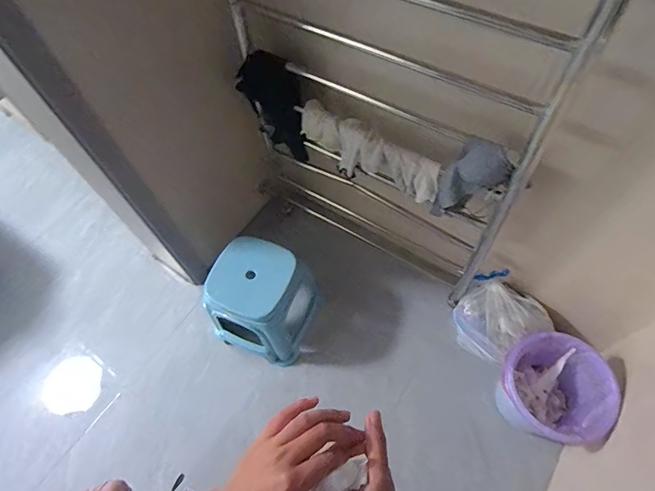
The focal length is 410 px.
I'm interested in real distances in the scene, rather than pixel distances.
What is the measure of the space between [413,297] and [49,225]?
1586mm

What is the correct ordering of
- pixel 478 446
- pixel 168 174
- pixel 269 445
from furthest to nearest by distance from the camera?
1. pixel 168 174
2. pixel 478 446
3. pixel 269 445

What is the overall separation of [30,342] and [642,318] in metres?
1.99

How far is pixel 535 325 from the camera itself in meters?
1.32

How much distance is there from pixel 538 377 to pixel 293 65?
111.9 cm

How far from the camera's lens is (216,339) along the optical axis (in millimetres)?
1430

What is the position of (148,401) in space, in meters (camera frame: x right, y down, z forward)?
(-0.598, 0.521, 1.384)

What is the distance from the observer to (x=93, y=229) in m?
1.73

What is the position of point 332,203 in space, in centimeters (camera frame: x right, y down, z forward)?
(2.1, -15.9, 154.4)

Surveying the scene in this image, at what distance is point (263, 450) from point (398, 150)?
0.82 metres

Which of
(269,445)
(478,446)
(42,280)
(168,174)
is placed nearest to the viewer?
(269,445)

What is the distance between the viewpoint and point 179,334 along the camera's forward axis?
4.832ft

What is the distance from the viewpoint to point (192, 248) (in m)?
1.58

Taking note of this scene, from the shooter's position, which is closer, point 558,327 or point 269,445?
point 269,445

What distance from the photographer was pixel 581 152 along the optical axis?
896mm

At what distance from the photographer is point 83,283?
160.7cm

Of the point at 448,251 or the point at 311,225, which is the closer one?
the point at 448,251

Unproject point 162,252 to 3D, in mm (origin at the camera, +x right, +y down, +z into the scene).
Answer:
(-649, 26, 1628)

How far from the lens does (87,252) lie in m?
1.70

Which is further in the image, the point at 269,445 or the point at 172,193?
the point at 172,193

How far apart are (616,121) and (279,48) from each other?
0.79m

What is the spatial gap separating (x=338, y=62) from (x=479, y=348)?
97.2 centimetres

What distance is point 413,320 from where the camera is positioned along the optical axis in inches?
56.37
